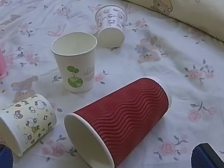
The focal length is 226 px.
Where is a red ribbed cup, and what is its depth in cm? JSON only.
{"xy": [117, 121], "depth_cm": 23.7}
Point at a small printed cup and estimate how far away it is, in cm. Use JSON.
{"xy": [111, 24], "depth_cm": 41.9}
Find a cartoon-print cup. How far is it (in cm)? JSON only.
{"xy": [25, 123], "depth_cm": 26.7}
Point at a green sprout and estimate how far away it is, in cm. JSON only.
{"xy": [75, 81], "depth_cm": 34.9}
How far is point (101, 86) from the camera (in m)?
0.37
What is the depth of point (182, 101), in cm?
32.8
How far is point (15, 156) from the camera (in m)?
0.29
